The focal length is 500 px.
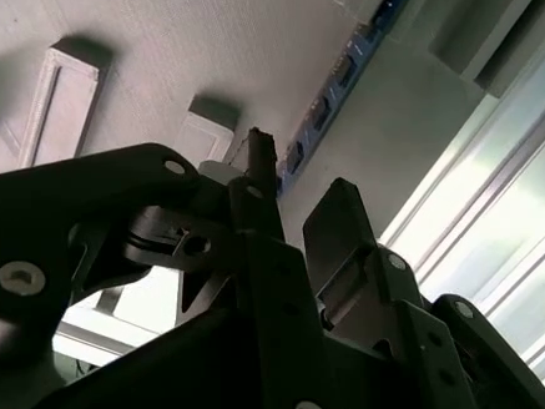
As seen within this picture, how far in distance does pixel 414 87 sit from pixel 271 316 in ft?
0.389

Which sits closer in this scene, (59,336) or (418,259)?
(418,259)

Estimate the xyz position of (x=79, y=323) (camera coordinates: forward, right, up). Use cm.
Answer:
(23.6, -9.4, -5.8)

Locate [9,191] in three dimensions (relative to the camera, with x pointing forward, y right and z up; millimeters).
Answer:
(82, -44, 2)

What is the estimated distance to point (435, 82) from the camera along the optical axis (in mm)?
170

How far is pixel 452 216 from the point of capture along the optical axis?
204 mm

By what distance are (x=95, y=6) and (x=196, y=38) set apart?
3.3 centimetres

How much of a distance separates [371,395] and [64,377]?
4.8 cm

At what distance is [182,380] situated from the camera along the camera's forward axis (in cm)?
6.9

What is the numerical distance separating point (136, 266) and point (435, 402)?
65 mm

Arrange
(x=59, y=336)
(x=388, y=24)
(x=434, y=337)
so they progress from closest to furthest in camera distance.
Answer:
1. (x=434, y=337)
2. (x=388, y=24)
3. (x=59, y=336)

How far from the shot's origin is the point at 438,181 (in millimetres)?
196

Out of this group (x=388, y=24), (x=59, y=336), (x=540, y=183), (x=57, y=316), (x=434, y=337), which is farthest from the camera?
(x=59, y=336)

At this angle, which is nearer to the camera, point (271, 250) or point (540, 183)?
point (271, 250)

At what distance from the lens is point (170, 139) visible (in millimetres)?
180

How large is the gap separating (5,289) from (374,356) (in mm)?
63

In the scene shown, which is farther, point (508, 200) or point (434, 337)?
point (508, 200)

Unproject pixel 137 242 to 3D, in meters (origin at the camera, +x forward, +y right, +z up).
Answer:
(0.104, -0.029, -0.008)

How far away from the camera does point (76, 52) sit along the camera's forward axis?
0.514ft

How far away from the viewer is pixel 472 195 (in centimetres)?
19.9

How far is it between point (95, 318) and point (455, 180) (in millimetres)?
174

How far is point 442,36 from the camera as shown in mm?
161

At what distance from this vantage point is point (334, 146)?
182 millimetres
